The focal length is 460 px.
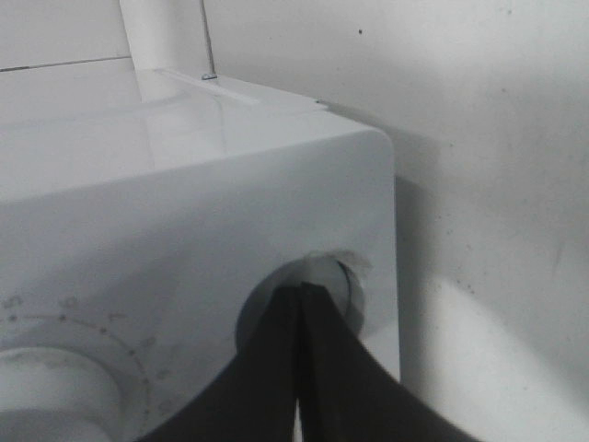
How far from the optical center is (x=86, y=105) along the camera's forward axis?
0.644 ft

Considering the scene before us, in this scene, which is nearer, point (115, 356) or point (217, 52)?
point (115, 356)

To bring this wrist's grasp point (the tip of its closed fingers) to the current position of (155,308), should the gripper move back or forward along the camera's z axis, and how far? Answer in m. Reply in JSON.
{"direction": "back", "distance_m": 0.022}

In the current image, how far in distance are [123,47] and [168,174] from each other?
0.850 meters

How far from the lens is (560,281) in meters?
0.098

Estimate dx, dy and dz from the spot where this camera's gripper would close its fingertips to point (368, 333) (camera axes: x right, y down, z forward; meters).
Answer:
(0.020, 0.004, 0.004)

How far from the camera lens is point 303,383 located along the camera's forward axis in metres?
0.098

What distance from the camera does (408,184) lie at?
0.460ft

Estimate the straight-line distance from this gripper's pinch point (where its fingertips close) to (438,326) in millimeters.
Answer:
50

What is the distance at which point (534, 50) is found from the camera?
0.300 feet

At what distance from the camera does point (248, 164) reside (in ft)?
0.321

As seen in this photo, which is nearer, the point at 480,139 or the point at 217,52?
the point at 480,139

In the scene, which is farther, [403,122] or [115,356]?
[403,122]

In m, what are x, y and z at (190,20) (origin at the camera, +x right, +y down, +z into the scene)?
(-0.083, -0.145, 0.367)

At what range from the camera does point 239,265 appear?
10.3 cm

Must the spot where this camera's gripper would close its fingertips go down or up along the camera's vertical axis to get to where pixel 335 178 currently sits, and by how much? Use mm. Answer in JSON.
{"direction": "up", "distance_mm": 37}

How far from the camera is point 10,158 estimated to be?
0.111 m

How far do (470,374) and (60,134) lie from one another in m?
0.138

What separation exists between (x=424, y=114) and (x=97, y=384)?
0.102 metres

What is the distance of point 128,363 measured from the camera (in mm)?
98

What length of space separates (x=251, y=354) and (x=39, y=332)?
0.138ft

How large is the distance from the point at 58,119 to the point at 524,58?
0.483 ft

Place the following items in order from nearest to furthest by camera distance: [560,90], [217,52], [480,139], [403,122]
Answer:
[560,90] < [480,139] < [403,122] < [217,52]

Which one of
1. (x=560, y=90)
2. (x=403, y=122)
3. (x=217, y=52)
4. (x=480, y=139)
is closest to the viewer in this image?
(x=560, y=90)

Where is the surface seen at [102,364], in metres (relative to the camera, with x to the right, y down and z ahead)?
(-0.040, 0.033, 0.096)

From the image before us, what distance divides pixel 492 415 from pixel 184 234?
0.327ft

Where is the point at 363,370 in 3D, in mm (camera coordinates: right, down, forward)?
(12, 29, 79)
